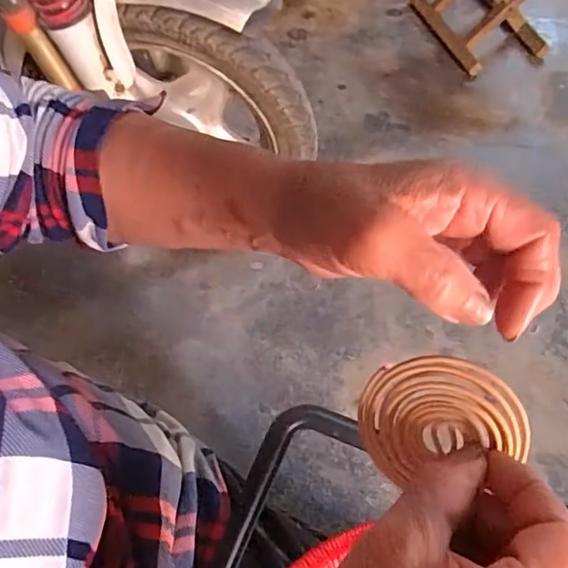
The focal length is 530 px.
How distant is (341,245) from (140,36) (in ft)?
1.764

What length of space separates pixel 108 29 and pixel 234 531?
52.0cm

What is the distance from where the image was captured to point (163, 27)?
62.7 cm

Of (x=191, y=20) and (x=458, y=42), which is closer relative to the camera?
(x=191, y=20)

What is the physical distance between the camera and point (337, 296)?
2.967 feet

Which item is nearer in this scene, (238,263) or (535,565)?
(535,565)

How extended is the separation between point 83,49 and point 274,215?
450 mm

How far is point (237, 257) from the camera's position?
0.937m

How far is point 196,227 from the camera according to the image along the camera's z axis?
1.002 ft

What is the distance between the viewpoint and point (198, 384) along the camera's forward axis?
805mm

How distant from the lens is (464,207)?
0.223m

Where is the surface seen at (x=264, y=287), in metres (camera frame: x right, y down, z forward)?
(-0.031, 0.009, 0.913)

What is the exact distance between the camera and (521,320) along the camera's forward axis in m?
0.228

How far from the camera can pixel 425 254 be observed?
0.664ft

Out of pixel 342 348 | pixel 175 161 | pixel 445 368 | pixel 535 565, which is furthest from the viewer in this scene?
pixel 342 348

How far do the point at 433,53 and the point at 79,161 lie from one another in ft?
3.487

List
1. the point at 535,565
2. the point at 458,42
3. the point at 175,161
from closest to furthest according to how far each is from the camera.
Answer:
the point at 535,565
the point at 175,161
the point at 458,42

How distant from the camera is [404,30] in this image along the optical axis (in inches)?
50.01

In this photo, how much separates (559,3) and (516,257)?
143.4 cm

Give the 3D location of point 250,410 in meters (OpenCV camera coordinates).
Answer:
(-0.050, 0.198, 0.810)

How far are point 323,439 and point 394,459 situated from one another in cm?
54.5

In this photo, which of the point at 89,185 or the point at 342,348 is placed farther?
the point at 342,348

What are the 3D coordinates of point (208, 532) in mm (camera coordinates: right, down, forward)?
(-48, 161, 335)
